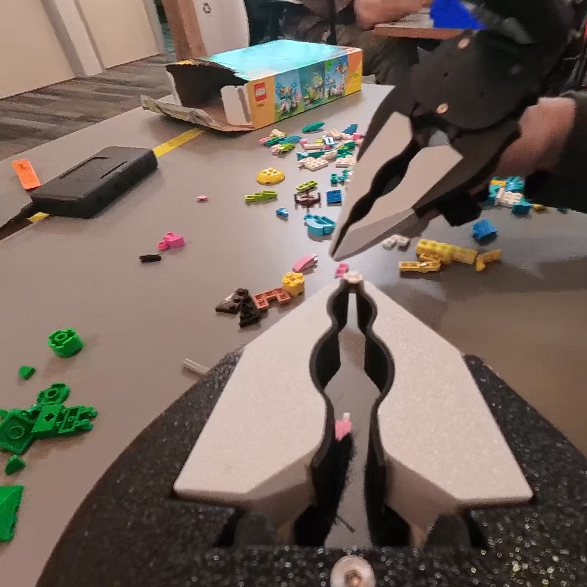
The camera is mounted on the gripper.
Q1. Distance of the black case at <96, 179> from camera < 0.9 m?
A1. yes

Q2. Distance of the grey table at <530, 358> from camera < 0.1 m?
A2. no

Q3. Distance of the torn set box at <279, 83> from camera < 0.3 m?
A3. no

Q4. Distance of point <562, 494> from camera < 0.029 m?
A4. no

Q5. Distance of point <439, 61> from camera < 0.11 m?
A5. no

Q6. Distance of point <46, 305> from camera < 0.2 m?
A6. no

